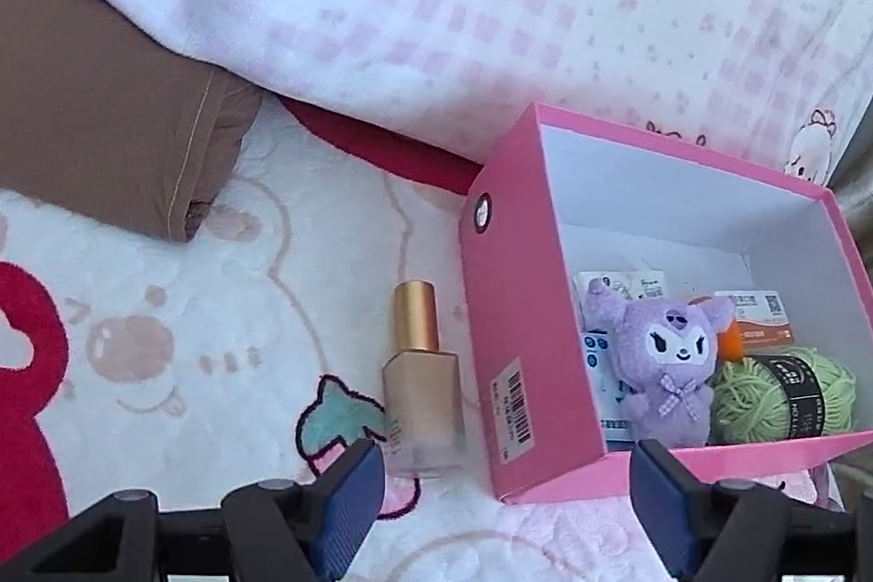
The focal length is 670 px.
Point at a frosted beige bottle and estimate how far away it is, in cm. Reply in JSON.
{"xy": [422, 397], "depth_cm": 34.4}
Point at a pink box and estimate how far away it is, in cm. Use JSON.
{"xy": [575, 193], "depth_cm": 45.0}
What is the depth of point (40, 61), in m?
0.27
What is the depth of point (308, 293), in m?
0.37
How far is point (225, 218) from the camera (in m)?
0.36
